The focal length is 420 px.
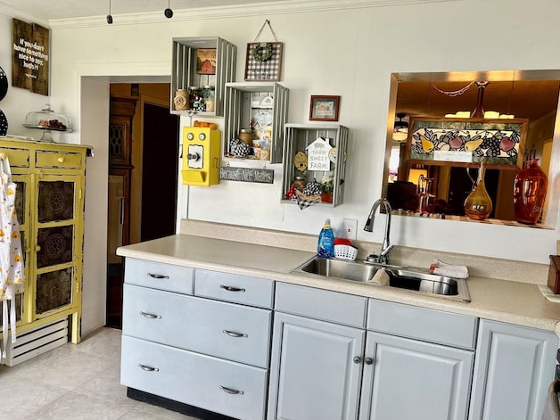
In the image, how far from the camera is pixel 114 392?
2.50 metres

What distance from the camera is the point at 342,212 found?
8.16 feet

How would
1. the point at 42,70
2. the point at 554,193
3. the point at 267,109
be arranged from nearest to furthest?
the point at 554,193 → the point at 267,109 → the point at 42,70

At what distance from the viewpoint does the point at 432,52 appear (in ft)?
7.35

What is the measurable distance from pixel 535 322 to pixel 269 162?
5.15ft

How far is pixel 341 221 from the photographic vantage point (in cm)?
249

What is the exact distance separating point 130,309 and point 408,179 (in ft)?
14.7

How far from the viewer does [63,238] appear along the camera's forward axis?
291 centimetres

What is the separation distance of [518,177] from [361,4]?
1.30 m

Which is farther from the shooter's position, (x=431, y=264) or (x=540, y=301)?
(x=431, y=264)

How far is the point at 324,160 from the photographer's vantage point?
239 cm

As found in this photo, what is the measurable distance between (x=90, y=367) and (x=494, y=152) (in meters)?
2.89

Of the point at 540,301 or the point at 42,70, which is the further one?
the point at 42,70

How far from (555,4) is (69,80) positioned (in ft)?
10.2

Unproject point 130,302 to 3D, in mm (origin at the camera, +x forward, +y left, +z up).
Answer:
(2337, 836, -519)

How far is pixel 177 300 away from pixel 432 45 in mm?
1933

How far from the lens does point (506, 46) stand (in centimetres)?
211

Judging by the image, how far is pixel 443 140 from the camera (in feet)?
8.20

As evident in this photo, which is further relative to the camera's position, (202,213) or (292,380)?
(202,213)

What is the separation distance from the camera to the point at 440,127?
99.2 inches

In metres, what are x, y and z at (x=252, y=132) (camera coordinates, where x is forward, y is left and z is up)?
(2.63, 0.17, 0.49)

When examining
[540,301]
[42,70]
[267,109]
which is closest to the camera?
[540,301]

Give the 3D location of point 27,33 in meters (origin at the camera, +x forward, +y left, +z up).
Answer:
(2.92, 1.77, 1.24)
